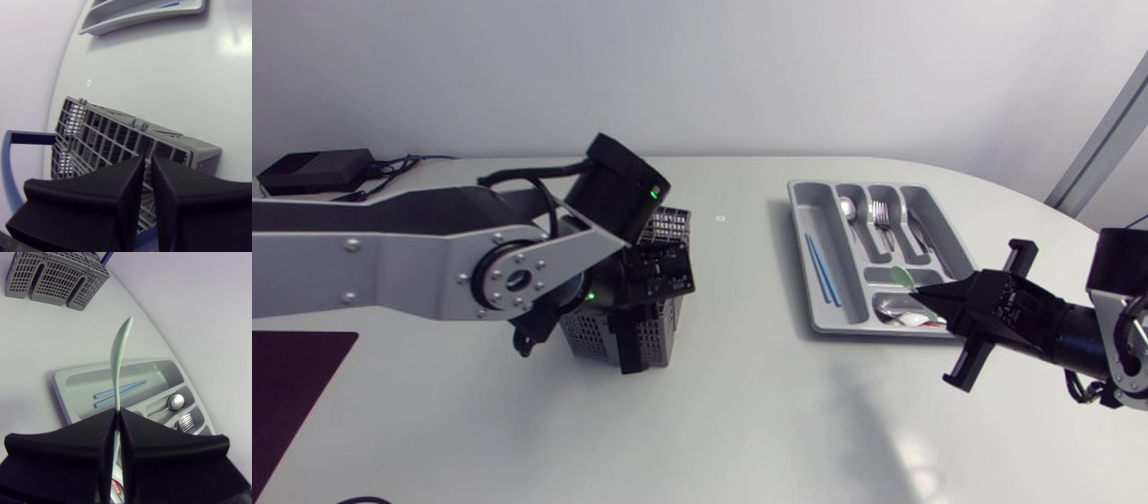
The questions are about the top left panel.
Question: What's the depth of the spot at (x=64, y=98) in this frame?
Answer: 0.529 m

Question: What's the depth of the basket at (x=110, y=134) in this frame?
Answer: 0.167 m

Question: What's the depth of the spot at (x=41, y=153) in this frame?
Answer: 0.618 m

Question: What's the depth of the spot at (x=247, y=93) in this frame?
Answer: 0.172 m

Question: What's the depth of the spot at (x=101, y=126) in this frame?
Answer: 0.179 m

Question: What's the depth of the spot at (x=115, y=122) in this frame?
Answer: 0.163 m

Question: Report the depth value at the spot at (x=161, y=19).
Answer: 0.284 m

